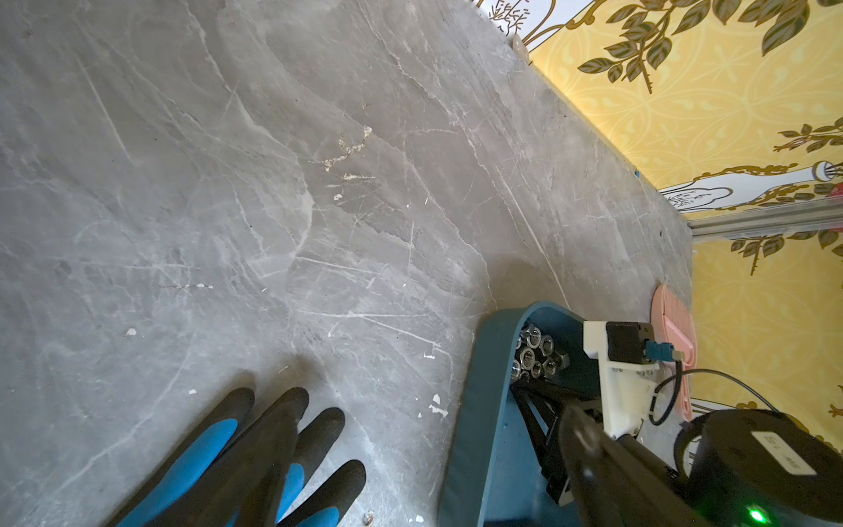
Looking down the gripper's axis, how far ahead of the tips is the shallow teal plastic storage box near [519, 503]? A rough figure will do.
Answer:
11 centimeters
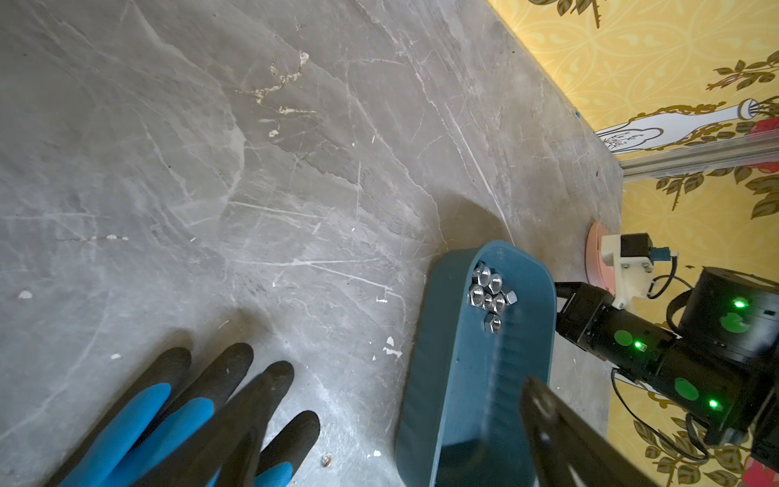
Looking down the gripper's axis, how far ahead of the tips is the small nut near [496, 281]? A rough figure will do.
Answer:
22 centimeters
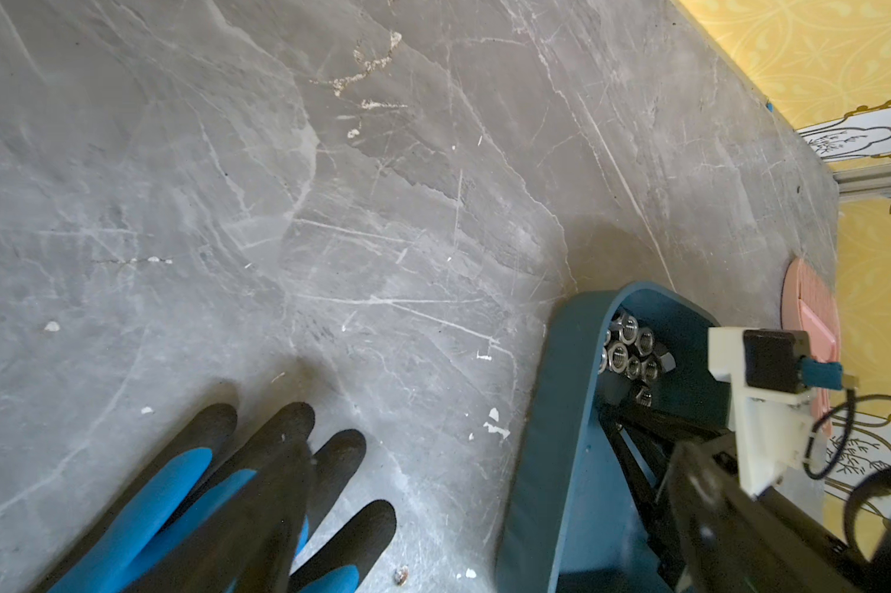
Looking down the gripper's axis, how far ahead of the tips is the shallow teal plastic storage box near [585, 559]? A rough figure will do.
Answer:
11 centimeters
